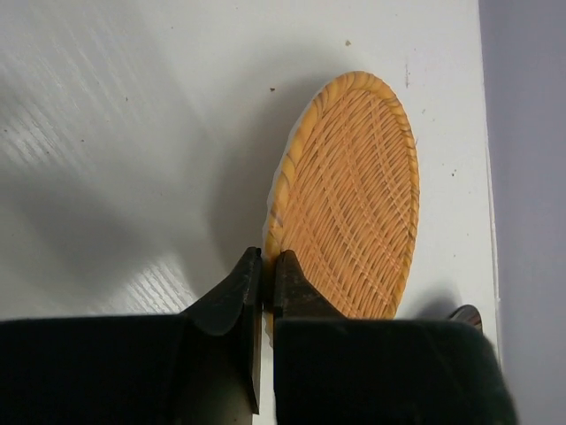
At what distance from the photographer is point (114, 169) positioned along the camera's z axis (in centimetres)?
12.9

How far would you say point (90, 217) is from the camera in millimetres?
126

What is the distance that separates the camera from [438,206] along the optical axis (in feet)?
1.076

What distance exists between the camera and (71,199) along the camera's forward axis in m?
0.121

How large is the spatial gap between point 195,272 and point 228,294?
0.235 ft

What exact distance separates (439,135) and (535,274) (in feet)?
1.147

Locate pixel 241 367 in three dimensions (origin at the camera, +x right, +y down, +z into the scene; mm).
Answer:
(-10, 35, 80)

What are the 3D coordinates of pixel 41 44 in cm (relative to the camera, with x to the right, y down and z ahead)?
(-7.7, -5.4, 10.8)

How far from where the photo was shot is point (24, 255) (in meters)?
0.114

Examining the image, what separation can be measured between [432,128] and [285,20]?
0.579 feet

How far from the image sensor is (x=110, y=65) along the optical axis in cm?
12.2

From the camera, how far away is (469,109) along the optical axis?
0.339 metres

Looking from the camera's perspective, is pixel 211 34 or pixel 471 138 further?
pixel 471 138

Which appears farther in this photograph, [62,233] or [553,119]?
[553,119]

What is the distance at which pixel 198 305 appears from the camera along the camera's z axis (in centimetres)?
8.7

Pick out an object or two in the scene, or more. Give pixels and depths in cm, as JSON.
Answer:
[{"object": "woven tan-orange plate", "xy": [354, 195], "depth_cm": 20.8}]

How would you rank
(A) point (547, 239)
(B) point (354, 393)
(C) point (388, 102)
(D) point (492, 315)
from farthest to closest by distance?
(D) point (492, 315), (A) point (547, 239), (C) point (388, 102), (B) point (354, 393)

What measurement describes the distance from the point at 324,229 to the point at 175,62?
110 millimetres
